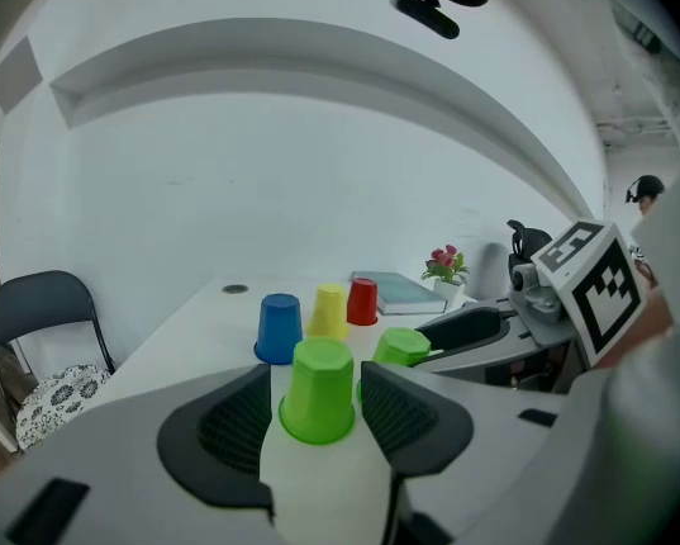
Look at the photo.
camera range to the spot at x=169, y=216	42.0 cm.
farther target (the spot at x=239, y=302, the spot at x=262, y=189)	The spot at x=262, y=189.
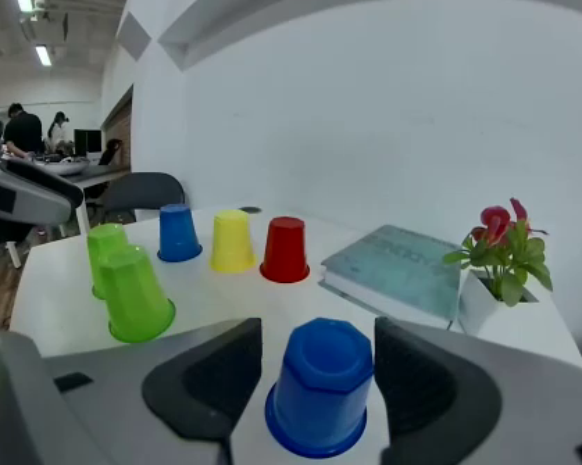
camera range to the spot at x=361, y=179	44.9 cm.
farther target (the spot at x=384, y=183, the spot at x=160, y=243)	The spot at x=384, y=183.
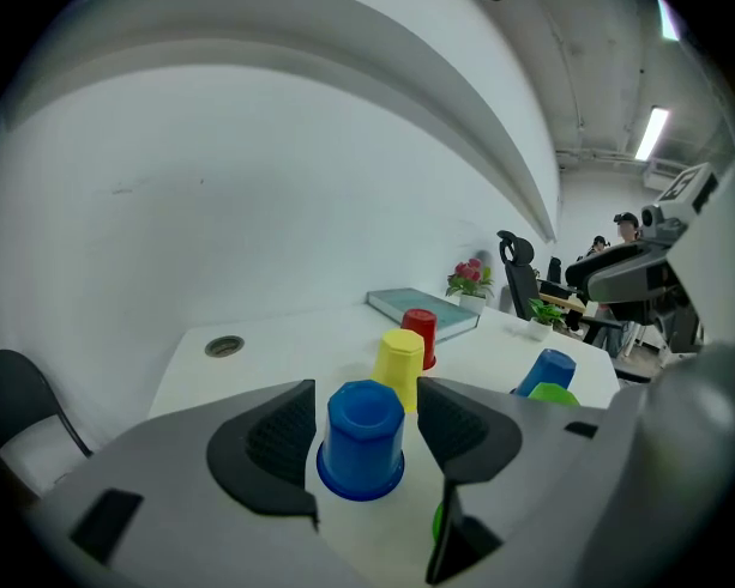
camera range to the spot at x=369, y=262	48.7 cm.
farther target (the spot at x=525, y=332, the spot at x=227, y=392)	The spot at x=525, y=332.
